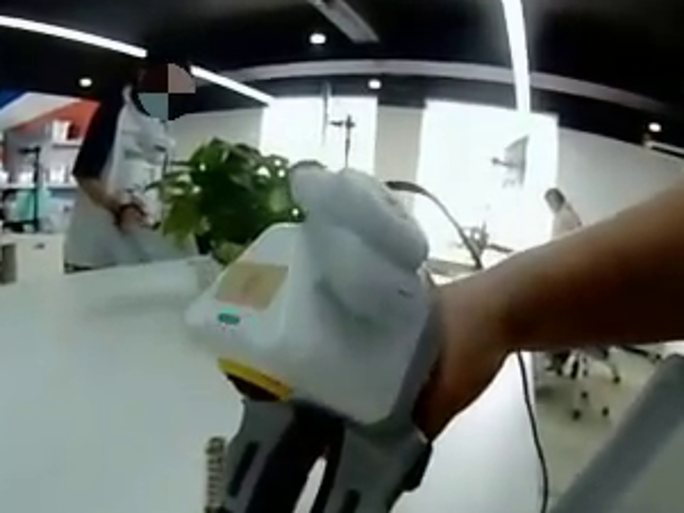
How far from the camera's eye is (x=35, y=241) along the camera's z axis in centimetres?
265.6

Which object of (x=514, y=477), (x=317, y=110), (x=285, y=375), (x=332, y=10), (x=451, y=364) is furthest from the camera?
(x=317, y=110)

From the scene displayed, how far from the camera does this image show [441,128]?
5268 mm

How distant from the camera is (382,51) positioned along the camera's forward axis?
486.8 cm

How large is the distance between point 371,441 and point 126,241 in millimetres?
1500

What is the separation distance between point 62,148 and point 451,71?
4.07 meters

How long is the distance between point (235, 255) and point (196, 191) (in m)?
0.13

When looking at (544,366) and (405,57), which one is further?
(405,57)

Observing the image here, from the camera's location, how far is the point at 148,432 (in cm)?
38.0

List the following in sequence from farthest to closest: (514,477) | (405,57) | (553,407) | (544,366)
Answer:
(405,57) → (544,366) → (553,407) → (514,477)

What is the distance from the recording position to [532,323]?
0.22 meters

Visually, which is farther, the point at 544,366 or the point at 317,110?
the point at 317,110

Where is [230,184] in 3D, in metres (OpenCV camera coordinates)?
(-0.185, -0.127, 0.809)

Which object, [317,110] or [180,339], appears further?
[317,110]

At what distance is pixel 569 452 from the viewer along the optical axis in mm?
2345

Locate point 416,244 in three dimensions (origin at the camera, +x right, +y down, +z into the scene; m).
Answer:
(0.023, -0.004, 0.150)

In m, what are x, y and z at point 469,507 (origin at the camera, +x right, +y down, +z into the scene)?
(0.103, 0.185, 0.325)

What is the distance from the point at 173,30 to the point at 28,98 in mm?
1819

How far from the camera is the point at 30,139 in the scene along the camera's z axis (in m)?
3.40

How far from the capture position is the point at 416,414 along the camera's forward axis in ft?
0.60

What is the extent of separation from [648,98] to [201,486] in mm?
5257

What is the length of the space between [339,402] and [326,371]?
1.4 centimetres

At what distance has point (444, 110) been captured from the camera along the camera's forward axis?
527.4cm
